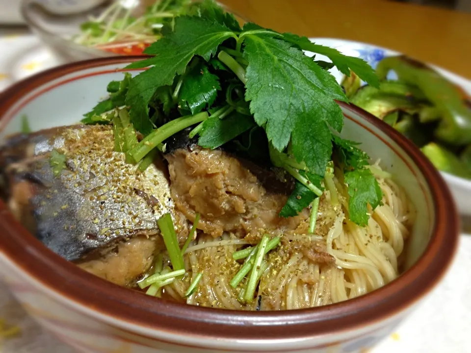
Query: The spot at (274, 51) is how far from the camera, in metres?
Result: 0.199 metres
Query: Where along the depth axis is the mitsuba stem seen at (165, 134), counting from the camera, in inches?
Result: 8.1 inches
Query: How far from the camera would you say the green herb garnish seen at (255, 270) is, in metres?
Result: 0.207 metres
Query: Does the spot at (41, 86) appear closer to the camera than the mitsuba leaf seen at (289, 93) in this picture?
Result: no
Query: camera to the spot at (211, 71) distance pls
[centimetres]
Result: 20.9 centimetres
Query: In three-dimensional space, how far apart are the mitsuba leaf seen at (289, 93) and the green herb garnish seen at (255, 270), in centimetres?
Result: 6.0 centimetres
